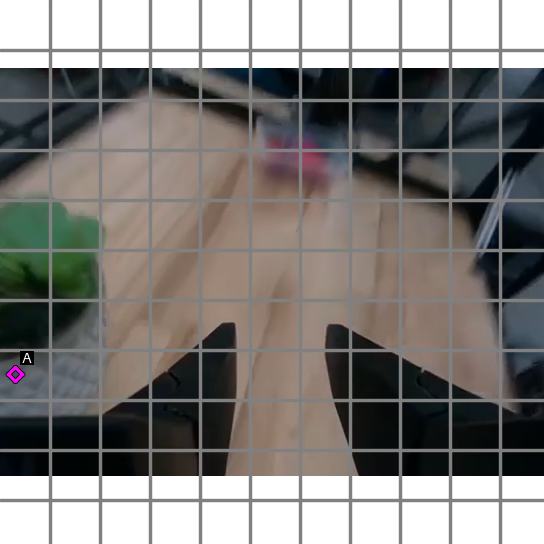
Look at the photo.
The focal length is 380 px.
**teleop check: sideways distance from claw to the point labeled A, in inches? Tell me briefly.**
6in left, roughly.

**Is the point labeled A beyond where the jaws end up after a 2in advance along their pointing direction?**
Yes.

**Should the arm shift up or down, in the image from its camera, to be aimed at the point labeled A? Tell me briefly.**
Down in the wrist-cam view.

